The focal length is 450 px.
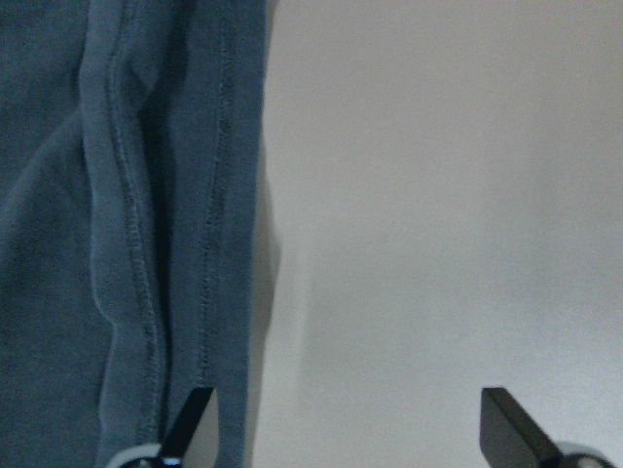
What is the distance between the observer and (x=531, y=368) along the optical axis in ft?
0.726

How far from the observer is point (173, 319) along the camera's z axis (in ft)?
0.677

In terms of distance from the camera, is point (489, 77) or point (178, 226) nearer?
point (178, 226)

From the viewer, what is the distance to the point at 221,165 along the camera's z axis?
21.9 centimetres

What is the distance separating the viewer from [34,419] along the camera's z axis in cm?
19.8

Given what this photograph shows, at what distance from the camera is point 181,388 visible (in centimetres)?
20.0

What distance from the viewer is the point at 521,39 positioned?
0.243 metres

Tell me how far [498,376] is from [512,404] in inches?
4.00

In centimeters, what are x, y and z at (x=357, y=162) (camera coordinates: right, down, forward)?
(2.3, -3.5, 22.7)

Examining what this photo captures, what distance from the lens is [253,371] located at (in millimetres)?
210

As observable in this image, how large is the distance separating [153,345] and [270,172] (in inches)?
3.83

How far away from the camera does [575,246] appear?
230mm

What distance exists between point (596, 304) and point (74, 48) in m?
0.289

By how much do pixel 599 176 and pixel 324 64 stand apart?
0.156 meters

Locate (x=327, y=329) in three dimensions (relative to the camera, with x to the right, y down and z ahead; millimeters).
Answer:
(7, 46, 216)

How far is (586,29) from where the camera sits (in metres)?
0.248

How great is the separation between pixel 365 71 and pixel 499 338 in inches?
5.93

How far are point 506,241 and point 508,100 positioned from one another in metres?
0.075

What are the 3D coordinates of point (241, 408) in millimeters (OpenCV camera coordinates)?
(-32, 79, 204)
